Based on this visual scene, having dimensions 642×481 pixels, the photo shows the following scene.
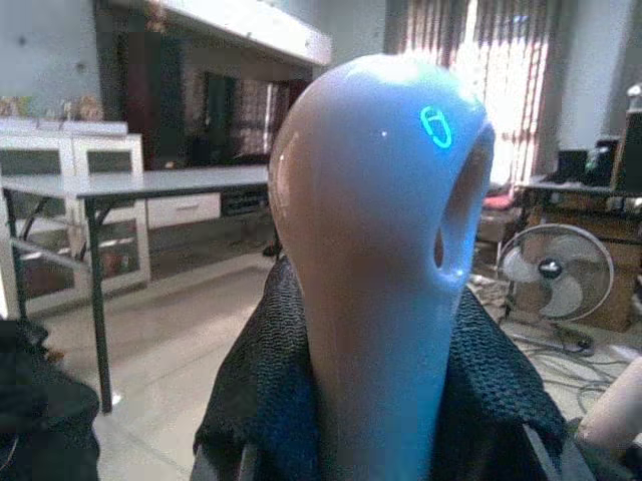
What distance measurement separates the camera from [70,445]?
0.877m

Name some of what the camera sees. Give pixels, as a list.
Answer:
- broom handle (380, 250)

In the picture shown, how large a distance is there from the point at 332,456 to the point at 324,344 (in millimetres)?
22

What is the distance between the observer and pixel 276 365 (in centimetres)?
6.1

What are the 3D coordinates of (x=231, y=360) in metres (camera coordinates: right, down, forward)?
(-0.015, 0.020, 0.068)

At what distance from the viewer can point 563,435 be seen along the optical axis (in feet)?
0.179

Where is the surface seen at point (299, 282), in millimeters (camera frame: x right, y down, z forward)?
(-3, 6, 59)

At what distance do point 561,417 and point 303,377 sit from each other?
0.122ft

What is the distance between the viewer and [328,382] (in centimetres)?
6.1

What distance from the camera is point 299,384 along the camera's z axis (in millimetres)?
62

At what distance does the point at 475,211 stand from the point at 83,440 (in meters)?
1.101

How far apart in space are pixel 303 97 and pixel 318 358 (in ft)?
0.133

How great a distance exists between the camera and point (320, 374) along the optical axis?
0.062m

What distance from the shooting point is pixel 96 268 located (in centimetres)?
108.6

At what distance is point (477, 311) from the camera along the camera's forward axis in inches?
2.49
